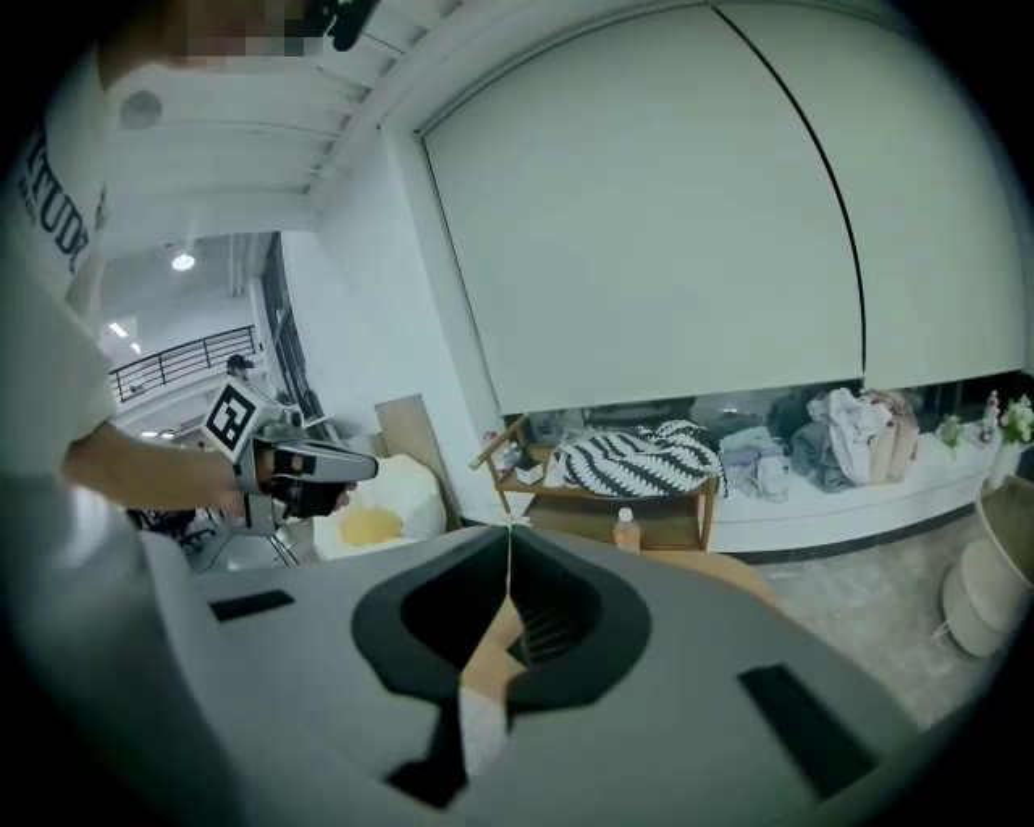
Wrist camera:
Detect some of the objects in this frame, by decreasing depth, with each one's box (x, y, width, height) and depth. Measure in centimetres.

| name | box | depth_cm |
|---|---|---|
| brown wooden board | [375, 394, 85, 136] | 157.3 |
| wooden bench | [470, 414, 247, 137] | 68.0 |
| clothes pile | [553, 420, 174, 77] | 53.2 |
| plastic bottle | [614, 507, 27, 47] | 52.5 |

